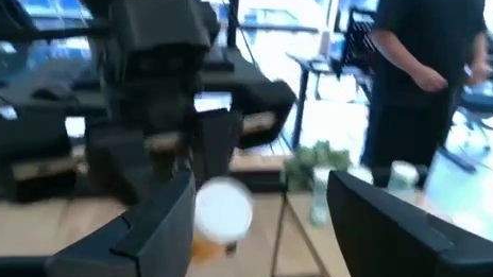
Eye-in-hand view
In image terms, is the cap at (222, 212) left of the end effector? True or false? true
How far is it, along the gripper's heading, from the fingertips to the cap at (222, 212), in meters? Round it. roughly 0.03 m
